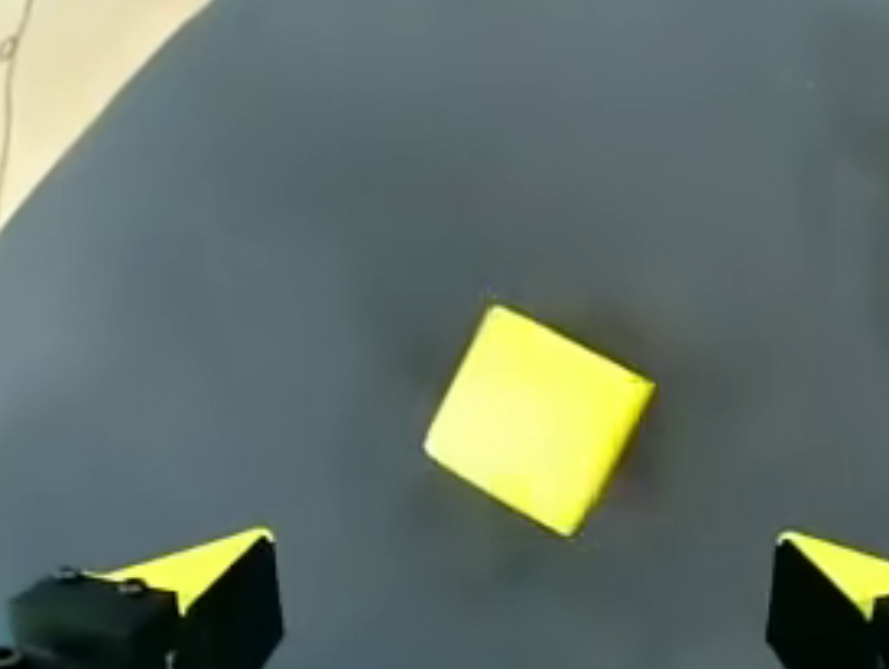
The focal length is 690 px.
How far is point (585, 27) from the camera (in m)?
0.16
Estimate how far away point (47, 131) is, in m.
1.19
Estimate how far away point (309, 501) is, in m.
0.16
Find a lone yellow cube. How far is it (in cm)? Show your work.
Position in the image: (540, 420)
Edge pixels: (453, 379), (617, 463)
Apparent span = sqrt((617 - 453)^2 + (463 - 379)^2) = 184 px
Real span ≈ 3.2 cm
Distance = focal length * real span / apparent span = 690 * 3.2 / 184 = 12.0 cm
